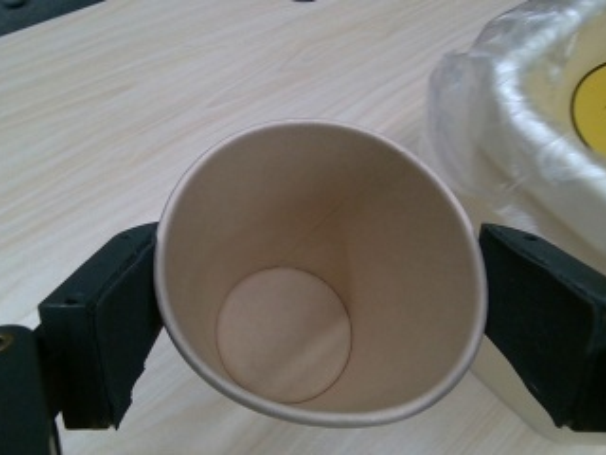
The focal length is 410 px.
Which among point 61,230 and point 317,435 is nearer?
point 317,435

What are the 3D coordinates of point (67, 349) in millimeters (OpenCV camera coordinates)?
(-38, 20, 64)

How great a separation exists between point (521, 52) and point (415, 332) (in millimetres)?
108

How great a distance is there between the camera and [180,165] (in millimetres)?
288

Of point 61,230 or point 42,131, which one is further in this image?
point 42,131

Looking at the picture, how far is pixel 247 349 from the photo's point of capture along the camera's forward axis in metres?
0.151

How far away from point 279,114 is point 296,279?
19.3 centimetres

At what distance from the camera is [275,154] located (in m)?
0.107

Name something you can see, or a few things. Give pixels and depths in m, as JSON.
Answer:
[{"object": "cup", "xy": [317, 275], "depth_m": 0.167}]

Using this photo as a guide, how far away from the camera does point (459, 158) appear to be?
15.0 cm

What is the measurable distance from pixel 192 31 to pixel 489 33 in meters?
0.294

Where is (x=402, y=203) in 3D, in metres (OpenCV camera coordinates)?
(0.026, -0.006, 0.109)

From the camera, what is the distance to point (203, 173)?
93 mm

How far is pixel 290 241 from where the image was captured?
0.508 ft

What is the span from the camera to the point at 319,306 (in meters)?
0.164

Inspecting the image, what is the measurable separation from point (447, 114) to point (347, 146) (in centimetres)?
7.0

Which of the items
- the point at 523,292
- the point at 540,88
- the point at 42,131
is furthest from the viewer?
the point at 42,131

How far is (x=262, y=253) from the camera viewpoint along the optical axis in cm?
15.8
